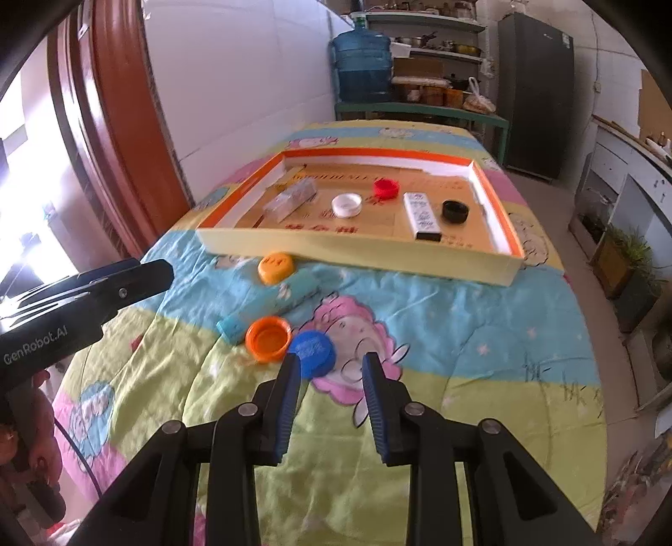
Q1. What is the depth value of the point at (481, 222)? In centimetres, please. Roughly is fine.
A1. 24 centimetres

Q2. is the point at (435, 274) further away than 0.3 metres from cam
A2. no

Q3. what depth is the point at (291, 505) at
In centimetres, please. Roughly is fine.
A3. 10 centimetres

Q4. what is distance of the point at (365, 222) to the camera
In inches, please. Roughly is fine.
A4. 10 inches

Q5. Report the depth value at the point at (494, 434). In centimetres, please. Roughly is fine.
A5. 6 centimetres

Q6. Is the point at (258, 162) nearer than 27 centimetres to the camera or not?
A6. no

